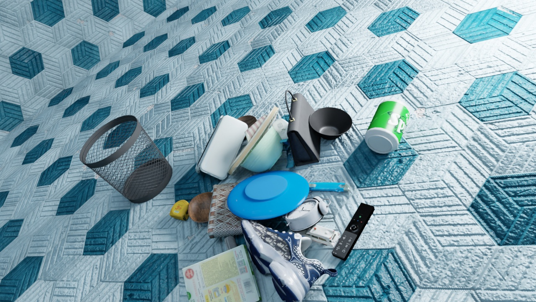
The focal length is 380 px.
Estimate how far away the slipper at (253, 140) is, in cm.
121.0
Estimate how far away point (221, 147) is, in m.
1.22
